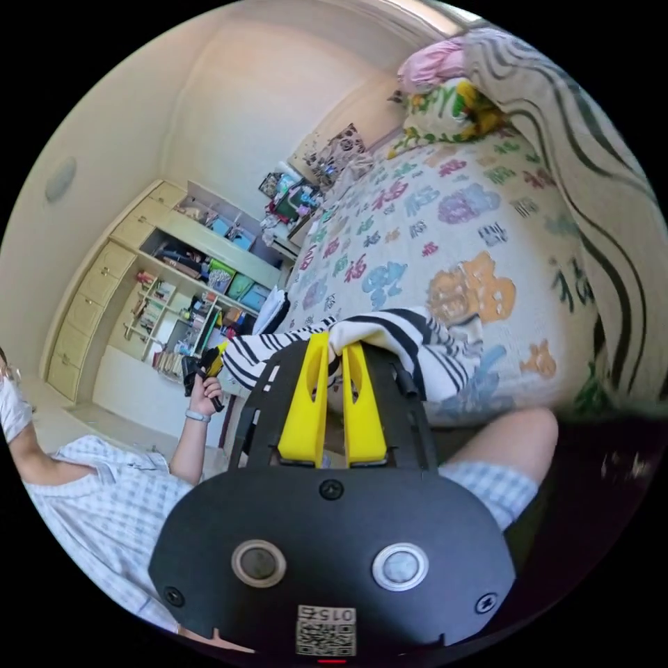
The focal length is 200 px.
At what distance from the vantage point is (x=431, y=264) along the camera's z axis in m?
0.401

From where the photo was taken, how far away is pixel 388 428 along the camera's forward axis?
6.6 centimetres

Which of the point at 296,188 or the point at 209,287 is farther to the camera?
the point at 209,287

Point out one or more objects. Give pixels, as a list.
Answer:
- striped short sleeve (390, 342)

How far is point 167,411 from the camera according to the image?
2.229 m

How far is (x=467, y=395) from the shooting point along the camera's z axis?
0.269 meters

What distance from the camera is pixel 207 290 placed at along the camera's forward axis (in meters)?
2.436

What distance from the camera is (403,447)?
60 mm

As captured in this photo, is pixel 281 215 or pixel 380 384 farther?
pixel 281 215

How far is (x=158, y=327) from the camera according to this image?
7.732 ft

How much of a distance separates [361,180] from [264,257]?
2.570 metres

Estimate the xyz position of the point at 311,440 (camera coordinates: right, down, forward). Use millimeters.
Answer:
(-8, 35, 64)

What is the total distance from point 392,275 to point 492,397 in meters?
0.375

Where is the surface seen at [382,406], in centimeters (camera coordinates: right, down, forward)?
(1.9, 2.6, 7.4)

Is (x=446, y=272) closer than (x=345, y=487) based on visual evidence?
No

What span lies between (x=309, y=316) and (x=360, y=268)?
10.93 inches

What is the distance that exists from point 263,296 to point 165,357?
1742 mm

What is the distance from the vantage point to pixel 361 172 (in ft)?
3.861
